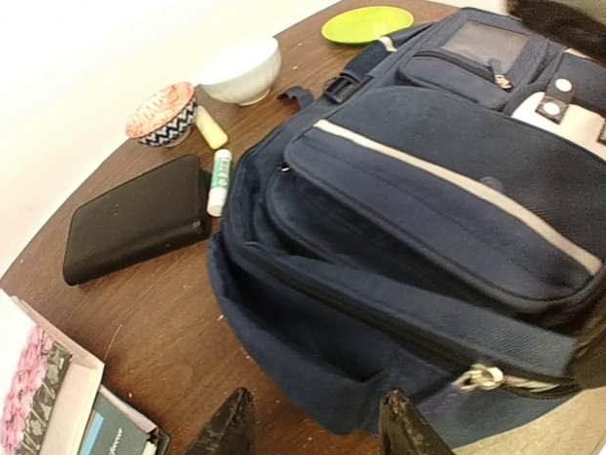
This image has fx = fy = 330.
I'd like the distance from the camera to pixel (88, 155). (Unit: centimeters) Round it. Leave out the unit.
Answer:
50
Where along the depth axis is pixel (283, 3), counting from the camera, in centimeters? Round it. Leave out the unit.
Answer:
56
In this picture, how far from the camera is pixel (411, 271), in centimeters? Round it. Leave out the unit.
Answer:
15
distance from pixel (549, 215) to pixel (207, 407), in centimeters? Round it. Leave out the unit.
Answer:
27
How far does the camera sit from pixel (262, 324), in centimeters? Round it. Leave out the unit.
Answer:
16
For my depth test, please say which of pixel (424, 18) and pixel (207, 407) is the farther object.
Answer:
pixel (424, 18)
